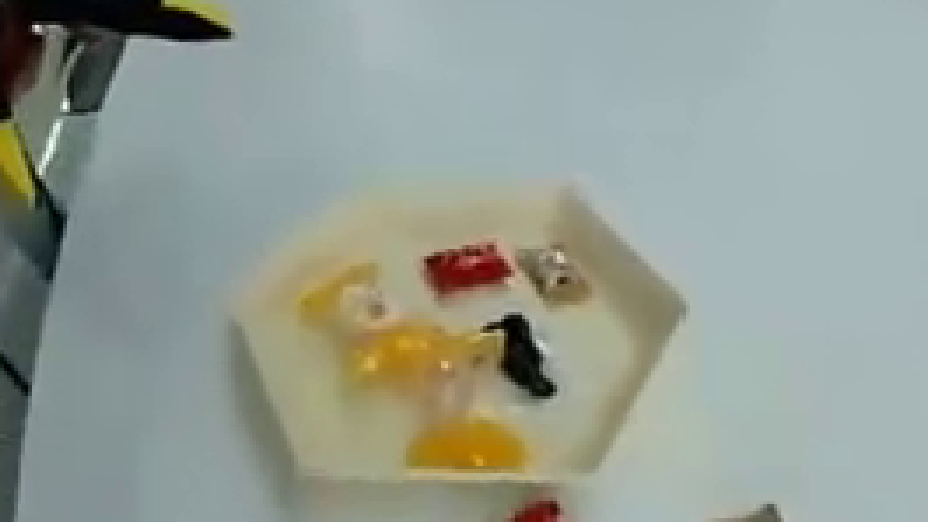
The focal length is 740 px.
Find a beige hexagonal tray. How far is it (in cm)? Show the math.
Pixel: (625, 341)
Endpoints: (239, 334), (670, 334)
Apparent span = 670 − 239 = 431 px
Physical span ≈ 20.9 cm
Depth = focal length × physical span / apparent span = 740 × 20.9 / 431 = 35.9 cm
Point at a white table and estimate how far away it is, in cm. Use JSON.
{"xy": [852, 166], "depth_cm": 54.5}
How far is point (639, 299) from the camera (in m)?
0.38
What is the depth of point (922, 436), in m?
0.35
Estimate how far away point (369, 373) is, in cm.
32.8
